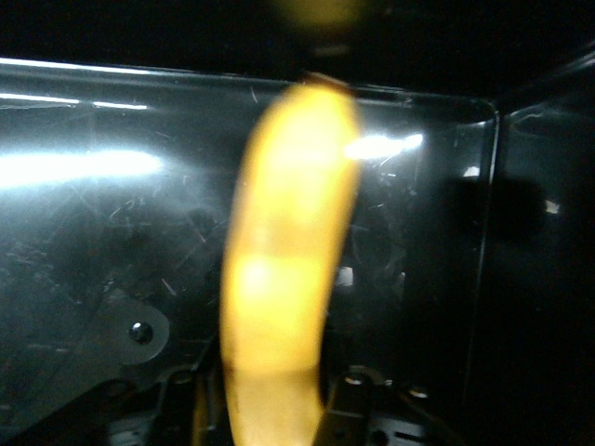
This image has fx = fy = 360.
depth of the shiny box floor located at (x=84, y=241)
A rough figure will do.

About 15 cm

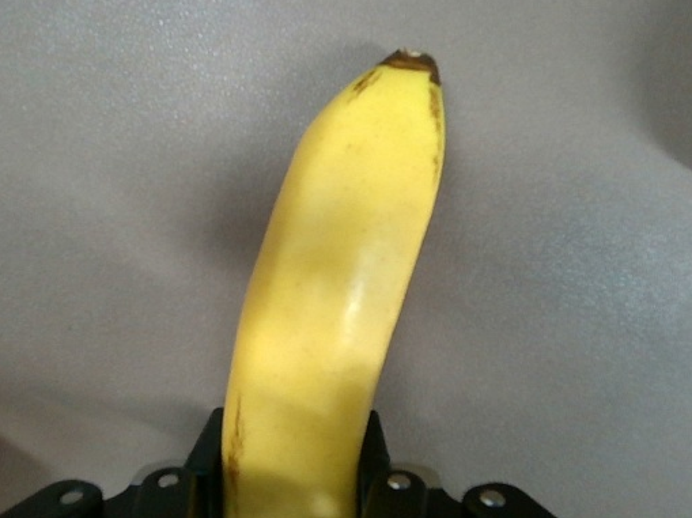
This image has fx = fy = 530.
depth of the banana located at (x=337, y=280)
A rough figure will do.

About 12 cm

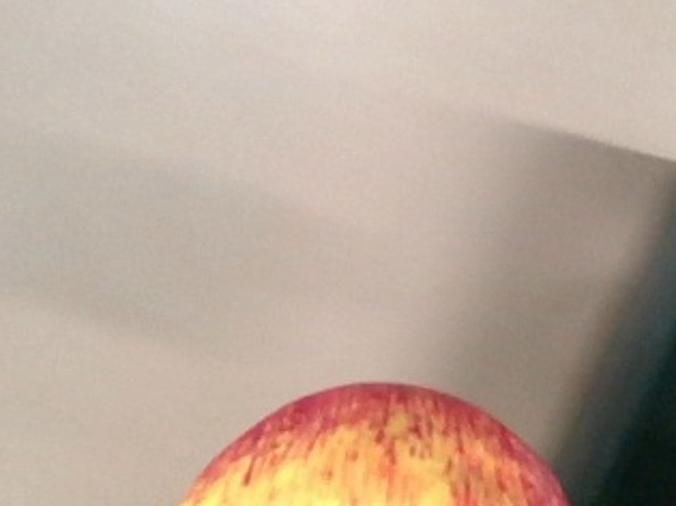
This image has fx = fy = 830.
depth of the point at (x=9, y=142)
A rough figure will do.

About 38 cm

